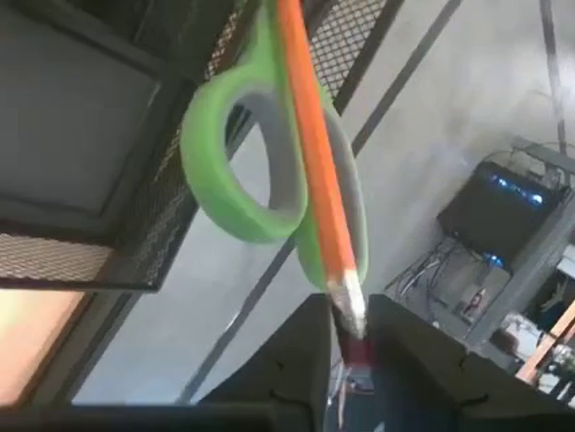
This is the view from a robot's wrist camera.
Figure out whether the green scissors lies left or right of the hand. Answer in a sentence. With the gripper as reference, the green scissors sit to the left.
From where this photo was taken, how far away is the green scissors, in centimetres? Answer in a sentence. Judging by eye, the green scissors are 11.4 cm from the camera.
